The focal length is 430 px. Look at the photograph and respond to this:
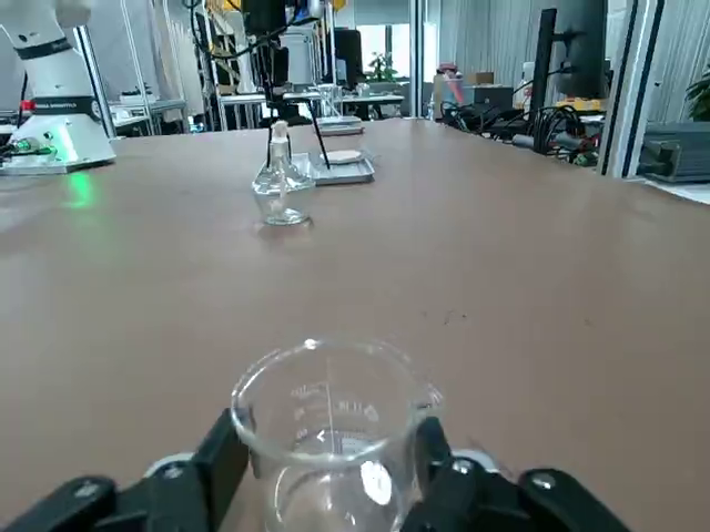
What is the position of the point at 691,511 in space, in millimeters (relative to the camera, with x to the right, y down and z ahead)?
(129, 94, 165)

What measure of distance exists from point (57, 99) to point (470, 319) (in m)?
1.01

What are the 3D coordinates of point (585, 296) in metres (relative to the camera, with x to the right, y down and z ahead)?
(0.174, 0.022, 0.324)

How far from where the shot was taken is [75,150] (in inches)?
36.61

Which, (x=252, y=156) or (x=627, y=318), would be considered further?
(x=252, y=156)

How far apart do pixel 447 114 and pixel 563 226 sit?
112.1 cm

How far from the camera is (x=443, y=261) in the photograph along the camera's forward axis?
398mm

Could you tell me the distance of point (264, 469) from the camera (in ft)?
0.49

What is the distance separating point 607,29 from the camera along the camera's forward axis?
1.08 meters

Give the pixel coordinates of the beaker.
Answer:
(326, 421)

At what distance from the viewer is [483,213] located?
1.727 ft

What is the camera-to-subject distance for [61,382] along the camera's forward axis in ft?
0.82

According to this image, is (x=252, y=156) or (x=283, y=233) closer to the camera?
(x=283, y=233)

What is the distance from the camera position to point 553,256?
1.297 feet

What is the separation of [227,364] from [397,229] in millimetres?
272

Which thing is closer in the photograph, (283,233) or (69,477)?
(69,477)

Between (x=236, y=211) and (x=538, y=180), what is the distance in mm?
461

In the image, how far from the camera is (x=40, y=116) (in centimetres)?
91.3
